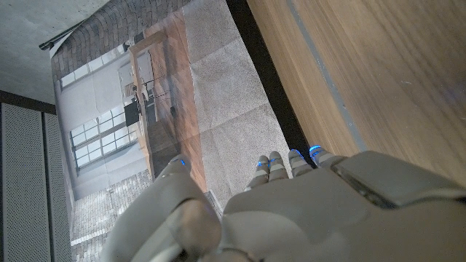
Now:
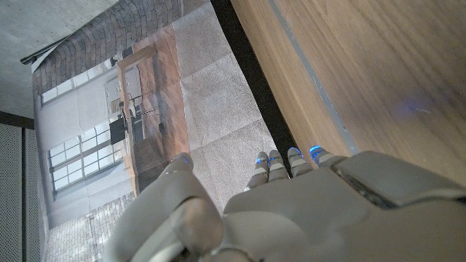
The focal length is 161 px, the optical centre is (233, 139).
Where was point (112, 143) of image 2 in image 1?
[127, 124]
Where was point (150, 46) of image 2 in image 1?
[160, 32]
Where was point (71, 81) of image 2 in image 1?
[87, 66]
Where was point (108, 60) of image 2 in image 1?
[120, 45]
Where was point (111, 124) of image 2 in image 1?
[125, 107]
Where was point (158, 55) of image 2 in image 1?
[168, 40]
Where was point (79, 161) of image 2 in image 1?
[98, 141]
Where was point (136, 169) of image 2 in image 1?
[150, 149]
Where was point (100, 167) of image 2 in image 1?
[117, 146]
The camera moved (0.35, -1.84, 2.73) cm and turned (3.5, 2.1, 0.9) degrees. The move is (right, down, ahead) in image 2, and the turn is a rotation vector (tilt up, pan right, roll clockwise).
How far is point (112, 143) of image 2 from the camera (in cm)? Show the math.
Same point in image 1: (127, 124)
Lens distortion: small
With the camera's turn undone = (127, 124) rotated by (-3.5, -2.1, -0.9) degrees = (119, 135)
Parallax in y = 135 − 143 = -8 px, too small to triangulate
Estimated depth ≈ 54.5 cm
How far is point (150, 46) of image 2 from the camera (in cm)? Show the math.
Same point in image 1: (160, 32)
Lens distortion: small, but non-square pixels can throw off triangulation
Estimated depth ≈ 60.4 cm
